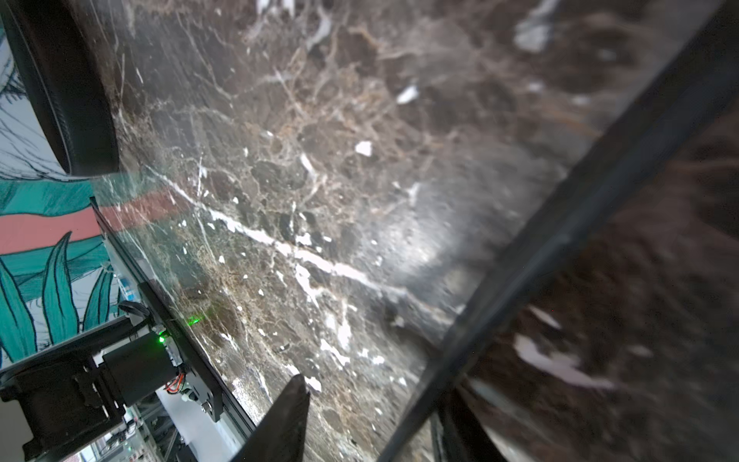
**If I'm looking through this camera, how far away is the surface at <442, 347>?
[A] 3.5 inches
[B] 16.6 inches
[C] 36.0 inches
[D] 7.7 inches**
A

**Does the surface at <636, 216> or the surface at <123, 102> sit farther from the camera?
[A] the surface at <123, 102>
[B] the surface at <636, 216>**
A

**Given the surface at <525, 403> and the surface at <150, 95>, return the one closer to the camera.
[A] the surface at <150, 95>
[B] the surface at <525, 403>**
B

**Work out how far the surface at <275, 396> is from the camera's viewpoint.
[A] 7.7 inches
[B] 4.0 inches
[C] 15.0 inches
[D] 29.2 inches**
A

**If I'm looking through this camera, how far away is the surface at <463, 357>?
[A] 5.4 inches
[B] 3.3 inches**
B

**Measure the surface at <150, 95> to the surface at <525, 403>, straight line.
[A] 2.9 inches
[B] 10.0 inches
[C] 5.4 inches
[D] 18.5 inches**
B

**Based on this photo, what's the distance between the surface at <275, 396> and the surface at <463, 357>?
[A] 13.0 inches
[B] 6.7 inches**
B

